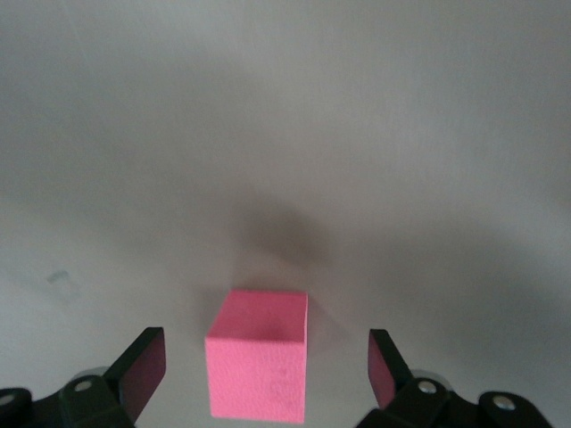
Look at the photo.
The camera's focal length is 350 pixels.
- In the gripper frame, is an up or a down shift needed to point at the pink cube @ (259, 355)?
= down
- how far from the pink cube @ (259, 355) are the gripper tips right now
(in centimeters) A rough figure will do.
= 5
